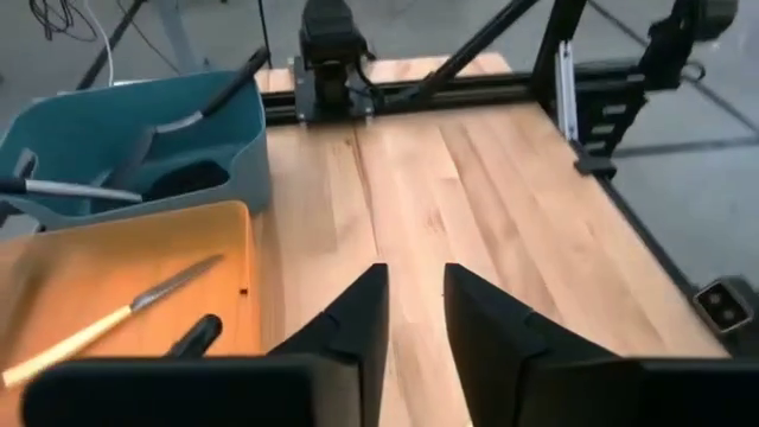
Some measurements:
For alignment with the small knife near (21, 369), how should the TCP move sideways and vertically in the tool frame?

left 0.349 meters; down 0.201 meters

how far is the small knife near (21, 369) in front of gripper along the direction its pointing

0.189 meters

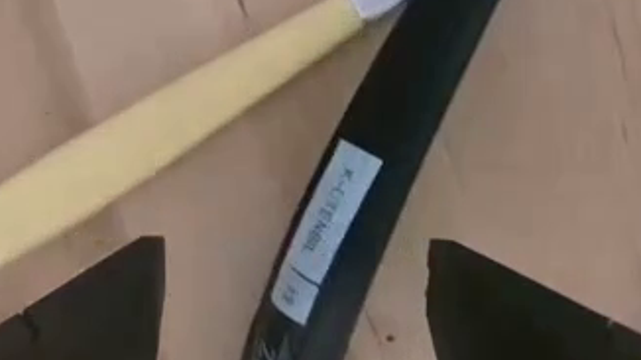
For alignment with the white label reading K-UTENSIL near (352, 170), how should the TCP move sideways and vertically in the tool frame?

right 0.012 meters; up 0.006 meters

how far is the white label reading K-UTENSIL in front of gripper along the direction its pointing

0.028 meters

